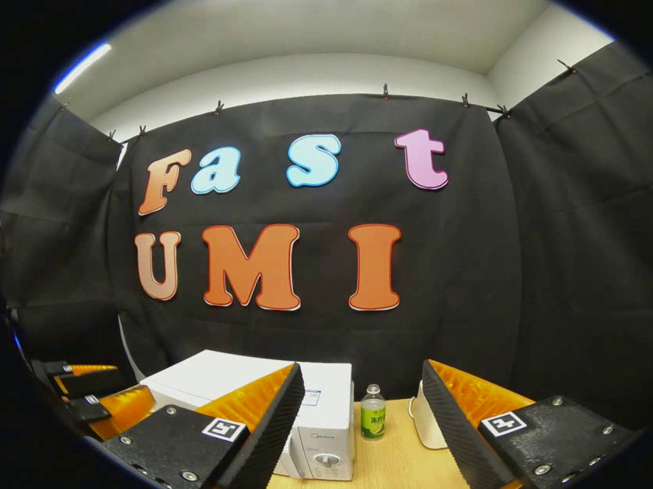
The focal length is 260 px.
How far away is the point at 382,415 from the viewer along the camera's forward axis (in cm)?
41.2

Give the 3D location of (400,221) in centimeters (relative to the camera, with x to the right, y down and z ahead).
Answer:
(23.1, -8.3, 75.0)

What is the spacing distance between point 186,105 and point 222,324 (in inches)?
48.49

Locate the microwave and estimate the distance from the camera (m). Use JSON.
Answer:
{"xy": [326, 424], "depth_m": 0.263}

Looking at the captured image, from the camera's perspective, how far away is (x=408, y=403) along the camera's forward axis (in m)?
0.572

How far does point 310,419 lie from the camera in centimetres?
28.0

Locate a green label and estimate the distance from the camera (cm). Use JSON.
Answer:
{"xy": [371, 414], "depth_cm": 41.0}

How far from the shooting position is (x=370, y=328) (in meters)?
0.705

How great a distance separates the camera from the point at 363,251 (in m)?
0.745

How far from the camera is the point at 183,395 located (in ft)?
1.016

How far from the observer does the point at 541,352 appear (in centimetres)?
50.3

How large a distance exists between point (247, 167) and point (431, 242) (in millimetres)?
701

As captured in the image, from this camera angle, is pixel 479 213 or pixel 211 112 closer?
pixel 479 213

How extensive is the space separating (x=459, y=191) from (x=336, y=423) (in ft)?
2.724

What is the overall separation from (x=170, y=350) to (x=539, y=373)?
1.341 metres

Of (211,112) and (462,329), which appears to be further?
(211,112)

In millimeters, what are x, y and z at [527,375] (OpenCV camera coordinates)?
(674, 514, 525)

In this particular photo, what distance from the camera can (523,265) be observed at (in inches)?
26.84
